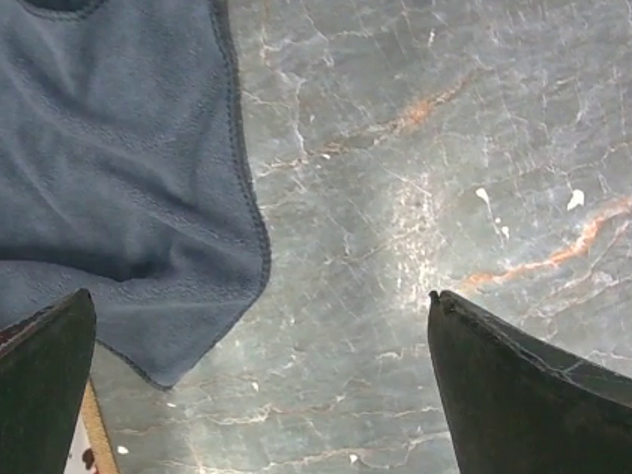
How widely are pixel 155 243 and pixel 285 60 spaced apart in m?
0.129

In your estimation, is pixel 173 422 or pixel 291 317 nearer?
pixel 291 317

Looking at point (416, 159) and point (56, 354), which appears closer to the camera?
point (56, 354)

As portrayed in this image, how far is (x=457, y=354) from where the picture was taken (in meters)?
0.131

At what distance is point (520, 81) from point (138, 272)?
0.755ft

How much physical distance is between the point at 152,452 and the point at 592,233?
306 millimetres

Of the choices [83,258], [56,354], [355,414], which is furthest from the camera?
[355,414]

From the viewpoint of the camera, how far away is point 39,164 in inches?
13.09

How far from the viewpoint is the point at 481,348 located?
0.117 metres

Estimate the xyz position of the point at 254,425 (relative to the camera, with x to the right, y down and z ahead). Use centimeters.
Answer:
(-4.0, 12.3, 37.7)

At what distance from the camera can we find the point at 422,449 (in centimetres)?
37.2

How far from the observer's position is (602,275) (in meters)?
0.330

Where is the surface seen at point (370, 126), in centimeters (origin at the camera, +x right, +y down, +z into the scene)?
(2.8, -5.8, 31.5)

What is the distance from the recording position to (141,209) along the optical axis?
13.30 inches

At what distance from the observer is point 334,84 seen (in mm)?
309

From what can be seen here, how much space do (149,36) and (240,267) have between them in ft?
0.452

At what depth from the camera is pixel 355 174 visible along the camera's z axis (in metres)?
0.323

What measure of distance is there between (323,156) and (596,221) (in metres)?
0.148

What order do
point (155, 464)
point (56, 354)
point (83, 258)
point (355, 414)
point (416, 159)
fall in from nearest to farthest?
point (56, 354), point (416, 159), point (83, 258), point (355, 414), point (155, 464)

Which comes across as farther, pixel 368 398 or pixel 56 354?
pixel 368 398

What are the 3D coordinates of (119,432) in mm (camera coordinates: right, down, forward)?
(-134, 134, 388)

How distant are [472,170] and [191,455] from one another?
257 millimetres

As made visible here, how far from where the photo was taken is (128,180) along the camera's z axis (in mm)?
334
